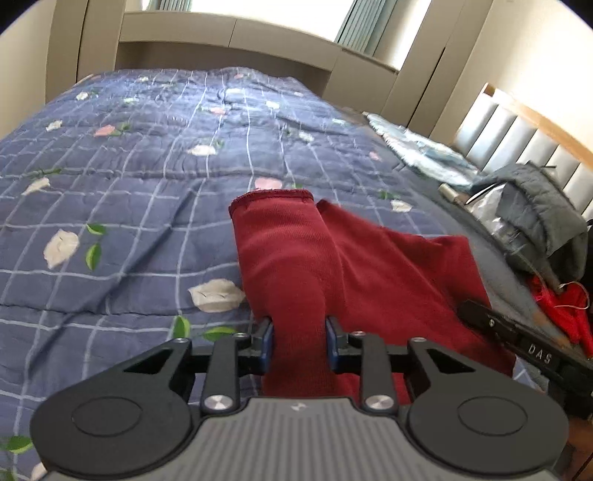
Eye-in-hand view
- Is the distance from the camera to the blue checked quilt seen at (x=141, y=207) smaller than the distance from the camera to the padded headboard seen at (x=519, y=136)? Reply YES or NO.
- YES
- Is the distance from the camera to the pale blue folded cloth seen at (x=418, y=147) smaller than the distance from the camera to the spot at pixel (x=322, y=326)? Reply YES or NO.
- NO
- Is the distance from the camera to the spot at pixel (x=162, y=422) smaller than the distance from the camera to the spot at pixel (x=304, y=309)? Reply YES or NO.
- YES
